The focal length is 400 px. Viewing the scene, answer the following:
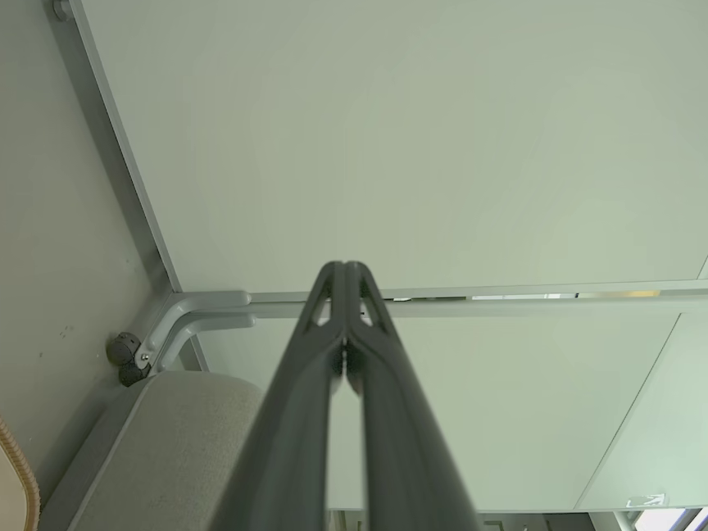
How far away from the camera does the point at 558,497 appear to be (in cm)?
147.2

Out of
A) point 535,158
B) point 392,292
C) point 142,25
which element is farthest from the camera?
point 392,292

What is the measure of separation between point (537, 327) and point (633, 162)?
1.387 ft

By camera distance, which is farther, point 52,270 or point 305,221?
point 305,221

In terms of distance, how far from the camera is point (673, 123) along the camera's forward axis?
741 millimetres

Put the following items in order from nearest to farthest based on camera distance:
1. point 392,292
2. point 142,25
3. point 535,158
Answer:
1. point 142,25
2. point 535,158
3. point 392,292

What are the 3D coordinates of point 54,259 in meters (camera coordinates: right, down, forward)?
(-0.524, -0.012, 0.659)

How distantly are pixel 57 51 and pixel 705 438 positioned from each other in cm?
199.3

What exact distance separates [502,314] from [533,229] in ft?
0.759

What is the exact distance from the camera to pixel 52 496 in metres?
0.561

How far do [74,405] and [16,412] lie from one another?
0.416ft

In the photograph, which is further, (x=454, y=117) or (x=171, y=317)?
(x=171, y=317)

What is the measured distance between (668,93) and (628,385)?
0.775 meters

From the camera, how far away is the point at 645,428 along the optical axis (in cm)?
121.4

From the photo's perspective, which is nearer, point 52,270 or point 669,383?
point 52,270

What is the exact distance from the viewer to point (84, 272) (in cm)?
73.5

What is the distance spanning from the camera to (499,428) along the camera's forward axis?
4.067ft

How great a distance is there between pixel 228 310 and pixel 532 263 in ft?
2.393

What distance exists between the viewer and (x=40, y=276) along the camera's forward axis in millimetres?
626

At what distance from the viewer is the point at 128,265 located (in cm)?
88.4

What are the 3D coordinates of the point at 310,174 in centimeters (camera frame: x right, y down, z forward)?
(-8.8, -18.1, 79.8)

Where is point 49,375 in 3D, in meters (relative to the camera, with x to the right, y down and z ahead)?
(-0.521, 0.188, 0.633)

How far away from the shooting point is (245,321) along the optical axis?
0.996m
